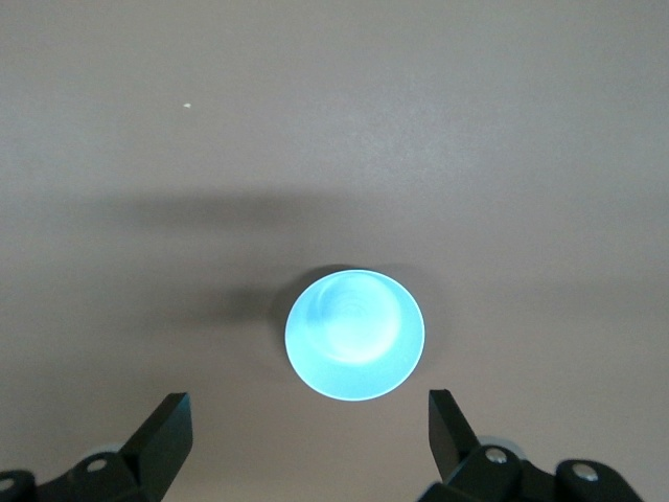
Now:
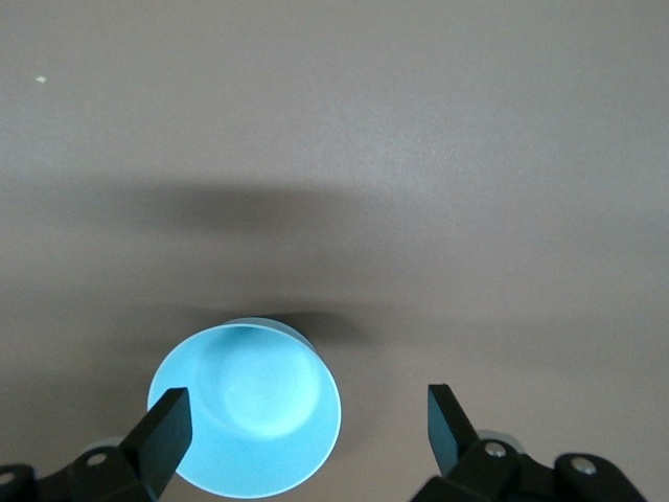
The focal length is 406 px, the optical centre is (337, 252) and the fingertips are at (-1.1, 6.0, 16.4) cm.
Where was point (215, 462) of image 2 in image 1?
[330, 379]
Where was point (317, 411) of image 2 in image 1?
[398, 340]
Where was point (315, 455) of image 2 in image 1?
[403, 368]
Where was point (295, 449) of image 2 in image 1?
[385, 368]
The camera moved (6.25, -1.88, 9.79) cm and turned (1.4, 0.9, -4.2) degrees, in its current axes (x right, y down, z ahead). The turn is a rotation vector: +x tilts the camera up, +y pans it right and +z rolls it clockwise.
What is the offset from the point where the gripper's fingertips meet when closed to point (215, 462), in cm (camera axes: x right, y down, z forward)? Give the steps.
Match in image 1: (330, 379)
Lens distortion: small
Without the rotation = (330, 379) rotated by (-1.4, -0.9, 4.2) degrees = (314, 389)
Shift in x = 314 − 215 = 99 px
Pixels from centre = 314 − 337 = -23 px
Depth = (focal length × move right − pixels from centre × move ahead) ÷ shift = (406 × 6.25 − (-23) × 9.79) ÷ 99 = (2537.5 − (-225.17)) ÷ 99 = 2762.67 ÷ 99 = 27.9 cm
Right of the camera ≈ -8.4 cm
Down from the camera ≈ 14.6 cm
From the fingertips = (right, down, depth) − fingertips = (-8.4, 14.6, 27.9) − (-1.1, 6.0, 16.4) = (-7.3, 8.6, 11.5) cm
Between the fingers? no
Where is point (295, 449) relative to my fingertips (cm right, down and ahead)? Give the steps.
Match in image 1: (385, 368)
Lens distortion: small
Without the rotation = (385, 368) rotated by (-1.4, -0.9, 4.2) degrees = (370, 382)
Shift in x = 370 − 295 = 75 px
Pixels from centre = 370 − 337 = 33 px
Depth = (focal length × move right − pixels from centre × move ahead) ÷ shift = (406 × 6.25 − 33 × 9.79) ÷ 75 = (2537.5 − 323.07) ÷ 75 = 2214.43 ÷ 75 = 29.5 cm
Right of the camera = (x − centre x) × depth ÷ focal length = (295 − 337) × 29.5 ÷ 406 = -3.1 cm
Down from the camera = (y − centre y) × depth ÷ focal length = (449 − 252) × 29.5 ÷ 406 = 14.3 cm
From the fingertips = (right, down, depth) − fingertips = (-3.1, 14.3, 29.5) − (-1.1, 6.0, 16.4) = (-2.0, 8.3, 13.1) cm
Between the fingers? no
